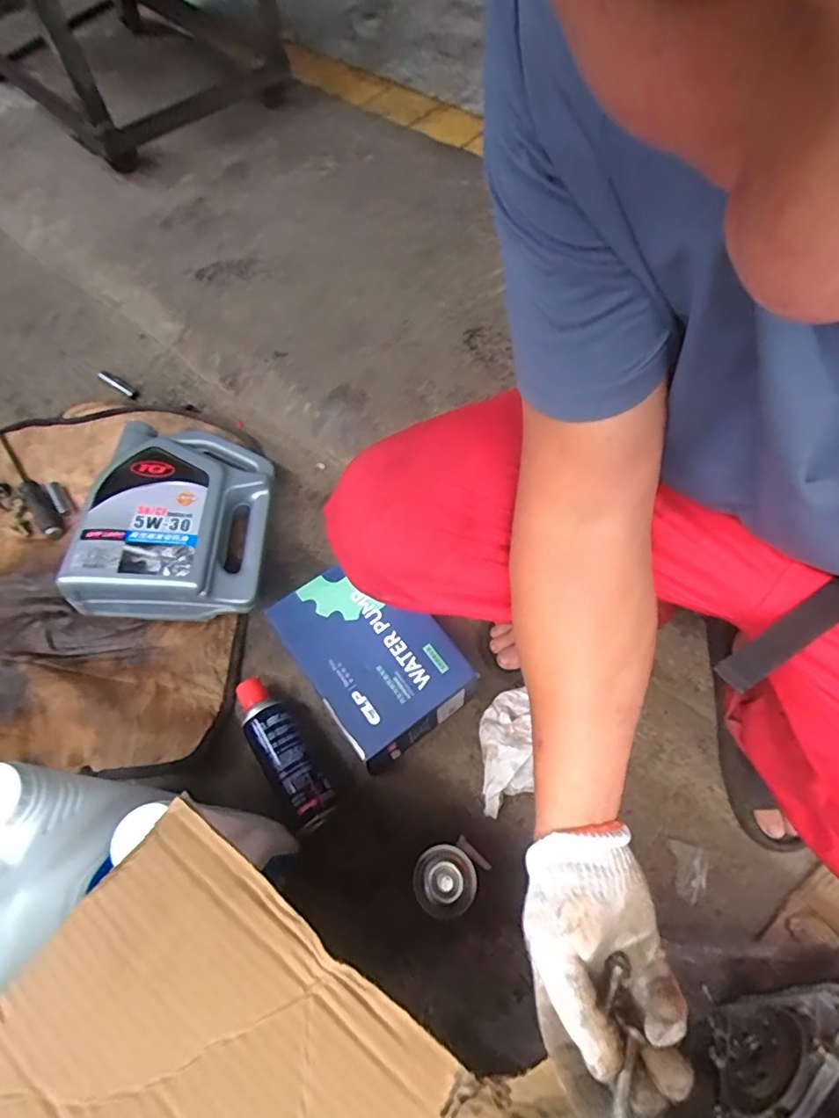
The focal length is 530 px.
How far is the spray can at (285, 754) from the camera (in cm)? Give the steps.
Endpoints: (242, 680), (322, 823)
True size ≈ 19.8 cm
Apparent size = √((322 − 242)² + (823 − 680)²) = 164 px
Depth = focal length × true size / apparent size = 530 × 19.8 / 164 = 64.0 cm
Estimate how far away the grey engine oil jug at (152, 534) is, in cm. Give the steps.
Endpoints: (75, 524), (268, 524)
True size ≈ 26.8 cm
Apparent size = 268 − 75 = 193 px
Depth = focal length × true size / apparent size = 530 × 26.8 / 193 = 73.6 cm
